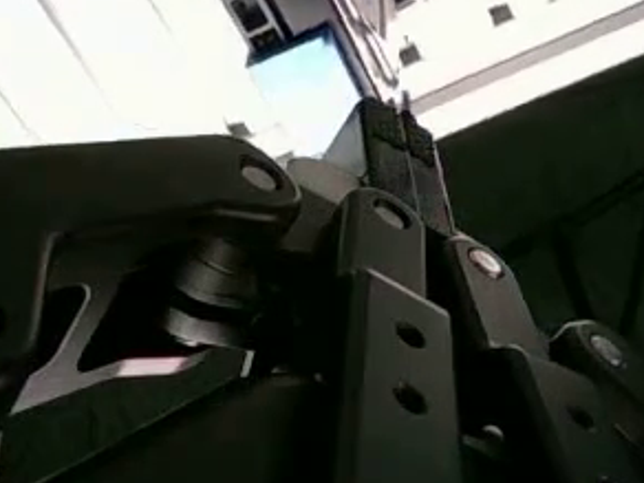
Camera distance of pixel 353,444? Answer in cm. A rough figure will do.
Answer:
Roughly 8 cm.
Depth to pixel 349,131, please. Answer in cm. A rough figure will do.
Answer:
16 cm from the camera.
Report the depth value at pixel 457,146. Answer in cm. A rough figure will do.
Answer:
131 cm, roughly.
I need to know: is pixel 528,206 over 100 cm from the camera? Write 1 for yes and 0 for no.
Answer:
1
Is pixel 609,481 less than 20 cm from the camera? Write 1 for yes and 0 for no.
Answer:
1
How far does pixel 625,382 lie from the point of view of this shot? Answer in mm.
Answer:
Maybe 114 mm.
